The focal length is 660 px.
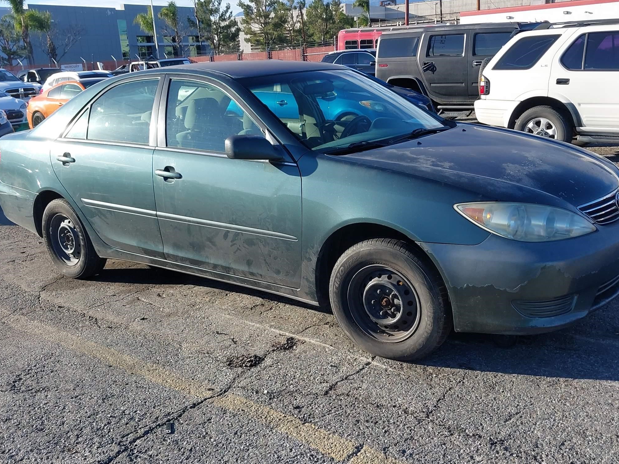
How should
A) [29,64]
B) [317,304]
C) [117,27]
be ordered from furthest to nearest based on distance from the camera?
[117,27], [29,64], [317,304]

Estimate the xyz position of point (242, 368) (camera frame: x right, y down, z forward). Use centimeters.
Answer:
(-38, 77, 371)

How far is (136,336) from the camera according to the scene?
4.24m

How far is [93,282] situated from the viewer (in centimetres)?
541

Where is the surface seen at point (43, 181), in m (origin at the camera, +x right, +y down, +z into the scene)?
(-2.13, -0.40, 5.30)

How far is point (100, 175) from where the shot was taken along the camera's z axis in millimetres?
4819

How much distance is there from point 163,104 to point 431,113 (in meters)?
1.98

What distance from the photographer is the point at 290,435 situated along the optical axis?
3009 mm

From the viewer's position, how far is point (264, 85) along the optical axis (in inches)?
170

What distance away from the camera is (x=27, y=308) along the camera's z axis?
16.1 feet

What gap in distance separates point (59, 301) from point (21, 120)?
1277cm

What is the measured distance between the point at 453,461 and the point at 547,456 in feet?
1.27

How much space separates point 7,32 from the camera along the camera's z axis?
54.8 meters

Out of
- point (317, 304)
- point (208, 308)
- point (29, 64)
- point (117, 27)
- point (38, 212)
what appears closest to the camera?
point (317, 304)

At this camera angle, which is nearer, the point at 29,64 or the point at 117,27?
the point at 29,64

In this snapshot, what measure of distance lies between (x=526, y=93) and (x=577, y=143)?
1366 millimetres

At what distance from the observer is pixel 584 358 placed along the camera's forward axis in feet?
11.4

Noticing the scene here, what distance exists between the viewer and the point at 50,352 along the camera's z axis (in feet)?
13.4

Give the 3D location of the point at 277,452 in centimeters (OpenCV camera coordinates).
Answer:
(-14, 98, 288)

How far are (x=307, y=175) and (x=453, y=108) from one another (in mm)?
10618

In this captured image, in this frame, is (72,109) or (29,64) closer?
(72,109)

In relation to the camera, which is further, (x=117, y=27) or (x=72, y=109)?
(x=117, y=27)

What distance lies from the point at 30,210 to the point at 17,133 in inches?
30.8
